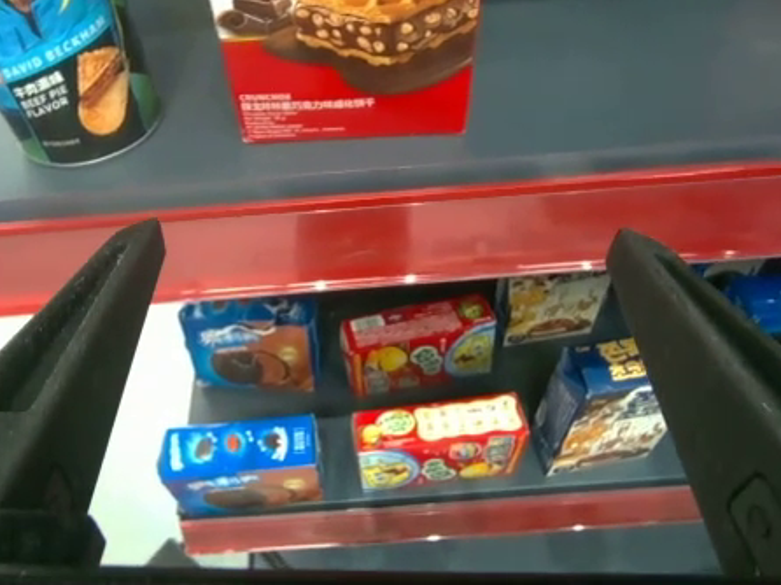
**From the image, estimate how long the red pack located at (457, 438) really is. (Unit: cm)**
14.3

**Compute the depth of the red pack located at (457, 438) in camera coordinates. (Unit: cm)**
47.6

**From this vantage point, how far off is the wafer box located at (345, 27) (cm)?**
20.6

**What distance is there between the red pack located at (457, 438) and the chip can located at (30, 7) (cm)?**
41.5

